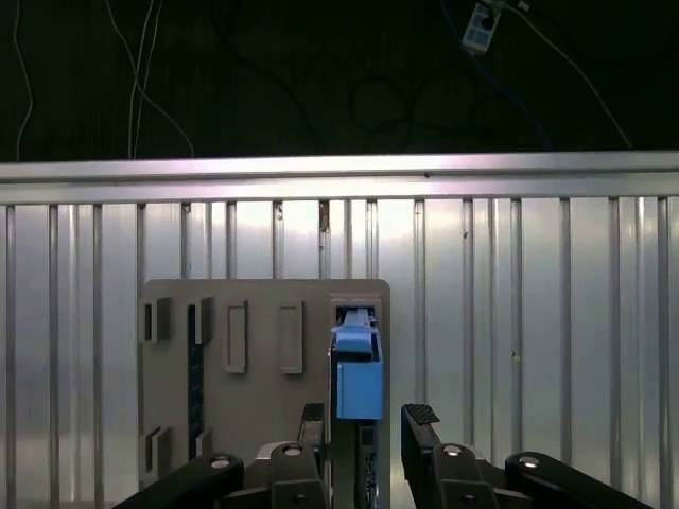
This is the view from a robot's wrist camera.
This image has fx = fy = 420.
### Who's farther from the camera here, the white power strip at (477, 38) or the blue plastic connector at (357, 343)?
Of the two, the white power strip at (477, 38) and the blue plastic connector at (357, 343), the farther is the white power strip.

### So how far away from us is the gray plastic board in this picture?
Measured from the camera, the gray plastic board is 34.0 cm away.

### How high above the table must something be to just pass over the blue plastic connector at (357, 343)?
The top of the blue plastic connector at (357, 343) is 16.4 cm above the table.

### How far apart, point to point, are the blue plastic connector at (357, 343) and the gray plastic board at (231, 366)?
Taking depth into account, the blue plastic connector at (357, 343) and the gray plastic board at (231, 366) are 18.3 cm apart.

